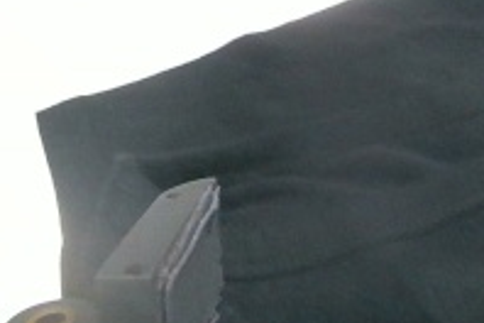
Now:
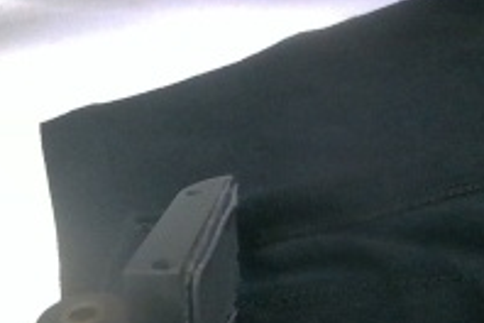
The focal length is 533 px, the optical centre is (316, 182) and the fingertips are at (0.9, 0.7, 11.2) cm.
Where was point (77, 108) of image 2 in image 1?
[66, 100]
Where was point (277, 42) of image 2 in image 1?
[229, 42]
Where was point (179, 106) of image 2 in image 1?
[158, 97]
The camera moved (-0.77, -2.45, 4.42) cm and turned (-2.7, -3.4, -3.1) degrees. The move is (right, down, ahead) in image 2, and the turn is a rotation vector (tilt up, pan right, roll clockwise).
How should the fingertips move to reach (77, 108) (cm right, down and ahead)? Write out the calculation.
Match in image 1: (66, 100)
Lens distortion: small
Without the rotation = (66, 100) rotated by (2.7, 3.4, 3.1) degrees = (107, 64)
Shift in y = 64 − 108 = -44 px
Pixels from centre = 64 − 182 = -118 px
Depth = (focal length × move down − pixels from centre × move ahead) / shift = (533 × (-2.45) − (-118) × 4.42) / (-44) = (-1305.85 − (-521.56)) / (-44) = -784.29 / (-44) = 17.8 cm
Right of the camera = (x − centre x) × depth / focal length = (77 − 316) × 17.8 / 533 = -8.0 cm
Down from the camera = (y − centre y) × depth / focal length = (108 − 182) × 17.8 / 533 = -2.5 cm
Offset = (right, down, depth) − fingertips = (-8.0, -2.5, 17.8) − (0.9, 0.7, 11.2) = (-8.9, -3.2, 6.6) cm
If I closed now, would that point be between the fingertips? no
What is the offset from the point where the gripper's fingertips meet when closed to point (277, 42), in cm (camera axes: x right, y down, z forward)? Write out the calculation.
Match in image 1: (229, 42)
Lens distortion: small
Without the rotation = (229, 42) rotated by (2.7, 3.4, 3.1) degrees = (269, 12)
Shift in y = 12 − 42 = -30 px
Pixels from centre = 12 − 182 = -170 px
Depth = (focal length × move down − pixels from centre × move ahead) / shift = (533 × (-2.45) − (-170) × 4.42) / (-30) = (-1305.85 − (-751.4)) / (-30) = -554.45 / (-30) = 18.5 cm
Right of the camera = (x − centre x) × depth / focal length = (277 − 316) × 18.5 / 533 = -1.4 cm
Down from the camera = (y − centre y) × depth / focal length = (42 − 182) × 18.5 / 533 = -4.9 cm
Offset = (right, down, depth) − fingertips = (-1.4, -4.9, 18.5) − (0.9, 0.7, 11.2) = (-2.3, -5.6, 7.3) cm
If I closed now, would that point be between the fingertips? no
